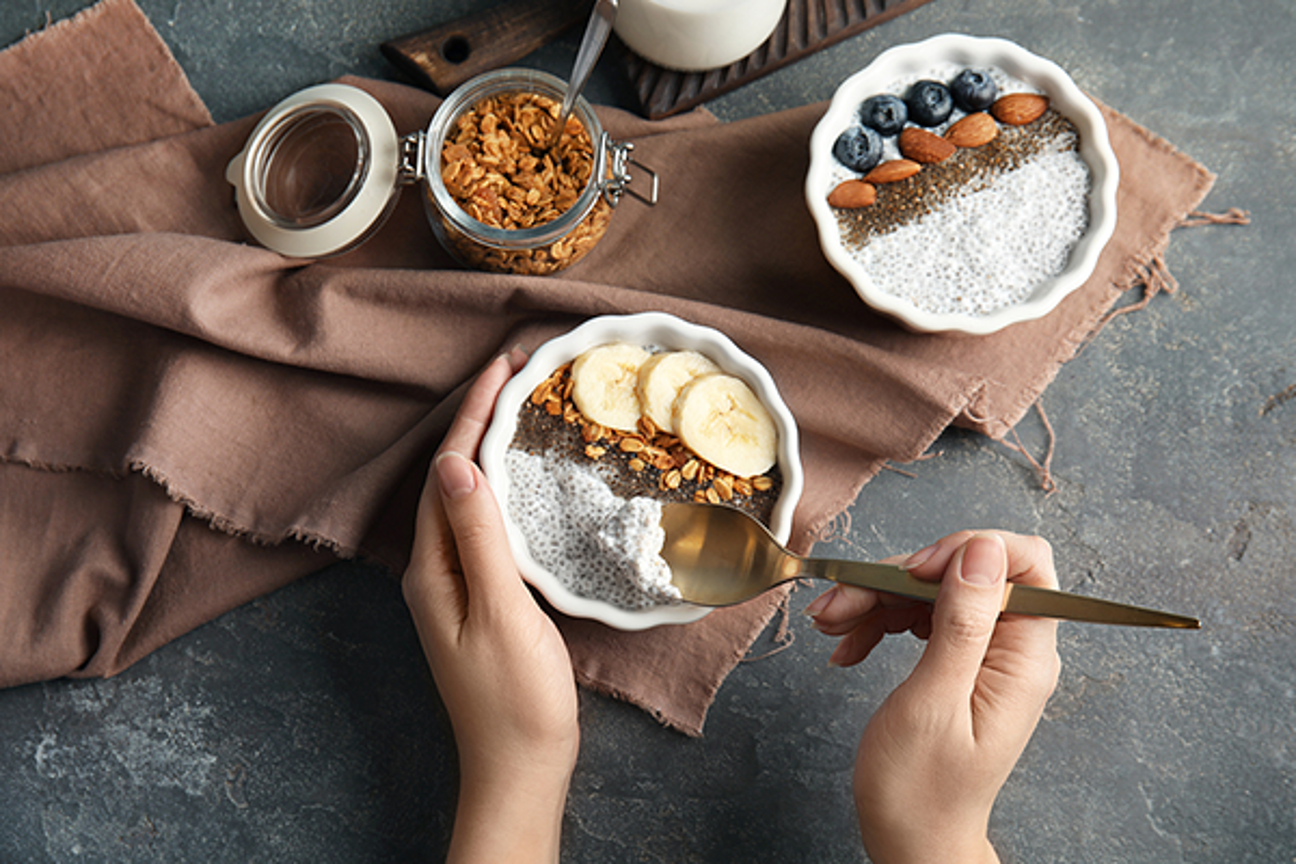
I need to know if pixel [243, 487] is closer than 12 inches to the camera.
no
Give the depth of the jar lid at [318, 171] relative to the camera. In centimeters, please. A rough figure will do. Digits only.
46
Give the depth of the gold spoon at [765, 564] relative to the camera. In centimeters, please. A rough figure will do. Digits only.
42
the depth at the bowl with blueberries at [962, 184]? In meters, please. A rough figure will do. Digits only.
0.45
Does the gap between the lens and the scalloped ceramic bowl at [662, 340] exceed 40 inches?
no
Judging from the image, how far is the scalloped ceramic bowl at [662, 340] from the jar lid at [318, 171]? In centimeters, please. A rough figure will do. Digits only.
15
